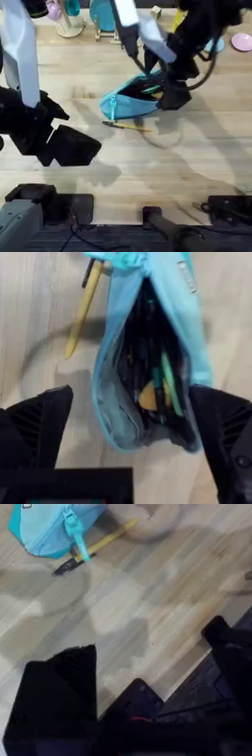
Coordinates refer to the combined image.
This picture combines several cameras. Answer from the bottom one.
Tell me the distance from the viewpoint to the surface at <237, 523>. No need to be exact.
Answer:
457 mm
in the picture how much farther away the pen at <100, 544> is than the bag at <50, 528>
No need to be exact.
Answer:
101 mm
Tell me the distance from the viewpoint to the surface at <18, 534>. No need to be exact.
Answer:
299 mm
